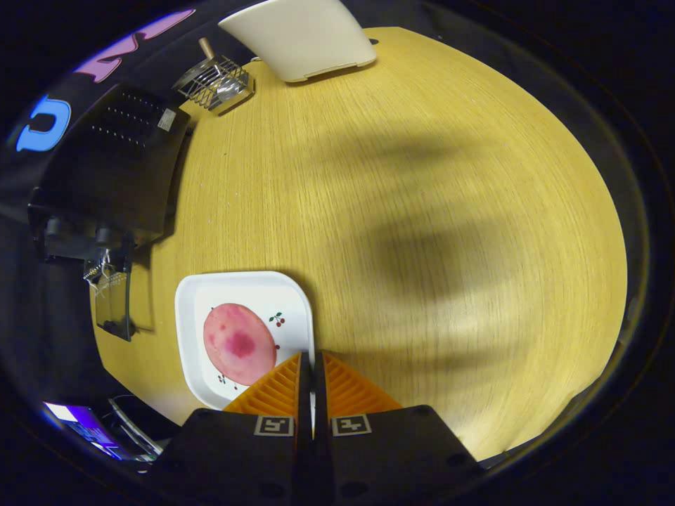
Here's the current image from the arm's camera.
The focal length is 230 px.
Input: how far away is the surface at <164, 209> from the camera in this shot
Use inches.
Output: 8.5 in
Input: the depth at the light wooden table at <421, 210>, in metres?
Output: 0.146 m
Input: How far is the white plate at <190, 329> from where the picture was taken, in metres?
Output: 0.187 m
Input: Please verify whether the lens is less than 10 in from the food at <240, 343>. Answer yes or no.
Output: yes
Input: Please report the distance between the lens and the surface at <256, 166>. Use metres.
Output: 0.199 m
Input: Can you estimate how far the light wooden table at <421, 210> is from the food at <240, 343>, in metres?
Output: 0.185 m
